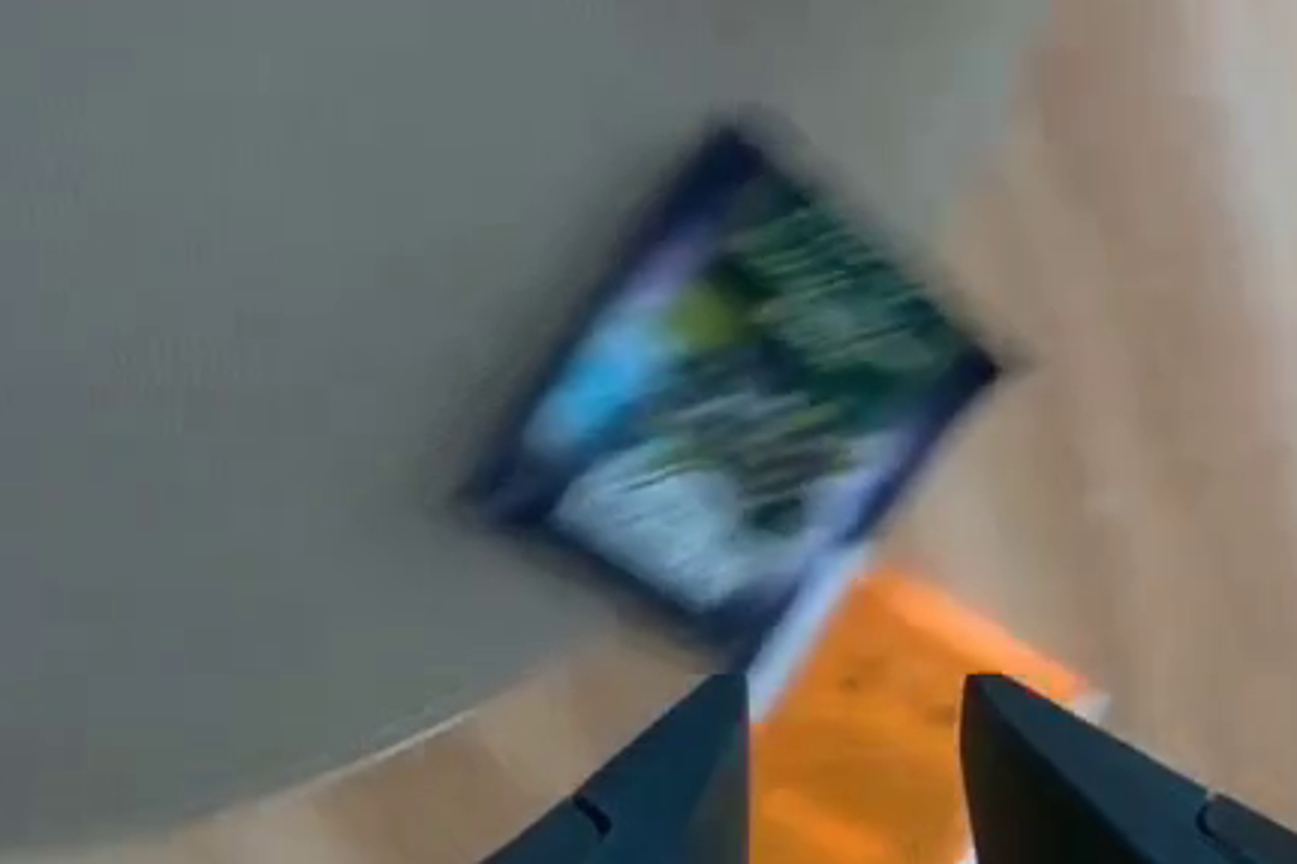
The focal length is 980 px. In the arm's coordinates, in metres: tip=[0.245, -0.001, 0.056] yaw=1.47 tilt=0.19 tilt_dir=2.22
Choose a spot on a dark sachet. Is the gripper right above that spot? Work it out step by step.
Dark sachet: at (729, 383)
Spot straight below the gripper: (789, 571)
Offset right in the image ≈ -0.010 m
Offset up in the image ≈ 0.032 m
Image right, in the arm's axes = (cos(yaw), sin(yaw)) = (cos(1.47), sin(1.47)) = (0.101, 0.995)
Image up, in the arm's axes = (-sin(yaw), cos(yaw)) = (-0.995, 0.101)
Move = offset right · image right + offset up · image up = -0.010 · (0.101, 0.995) + 0.032 · (-0.995, 0.101) = (-0.033, -0.007) m
Target = tip + move = (0.245, -0.001) + (-0.033, -0.007) = (0.212, -0.008) m
Distance to move = √((-0.033)² + (-0.007)²) = 0.034 m
Lined up (within 0.02 m)? 0.034 ≥ 0.02, so no
